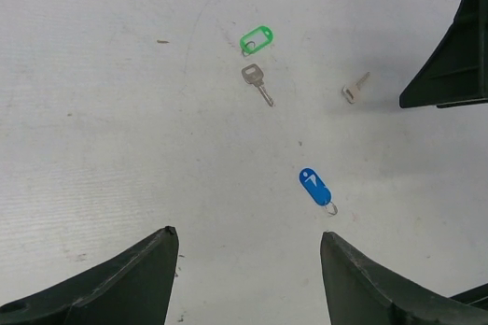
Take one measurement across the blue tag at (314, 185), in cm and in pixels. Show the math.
Physical span ≈ 4.8 cm
Edge pixels: (302, 170), (328, 203)
Span in the image = √((328 - 302)² + (203 - 170)²) = 42 px
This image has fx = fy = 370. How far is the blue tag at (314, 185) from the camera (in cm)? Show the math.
Distance = focal length · physical span / span in the image = 370 · 4.8 / 42 = 42.3 cm
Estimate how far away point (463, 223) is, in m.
0.50
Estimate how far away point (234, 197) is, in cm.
38.0
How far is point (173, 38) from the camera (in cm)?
38.8
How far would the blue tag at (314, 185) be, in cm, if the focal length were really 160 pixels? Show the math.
Distance = focal length · physical span / span in the image = 160 · 4.8 / 42 = 18.3 cm
